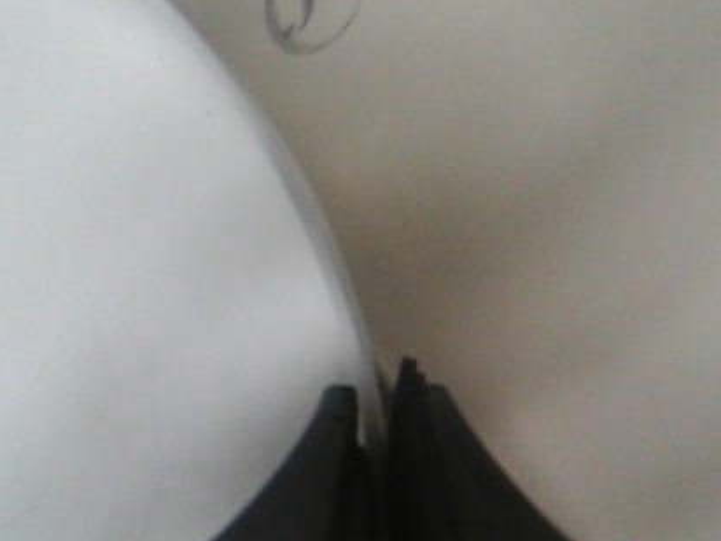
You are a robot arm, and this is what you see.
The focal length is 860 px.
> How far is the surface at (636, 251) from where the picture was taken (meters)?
0.221 meters
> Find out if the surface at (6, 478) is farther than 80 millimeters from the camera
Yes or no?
yes
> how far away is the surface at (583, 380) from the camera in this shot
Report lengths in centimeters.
22.1 centimeters
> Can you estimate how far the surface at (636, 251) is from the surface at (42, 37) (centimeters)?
14.9 centimeters
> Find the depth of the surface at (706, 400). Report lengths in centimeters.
21.2 centimeters
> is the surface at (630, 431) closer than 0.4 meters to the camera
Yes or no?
yes
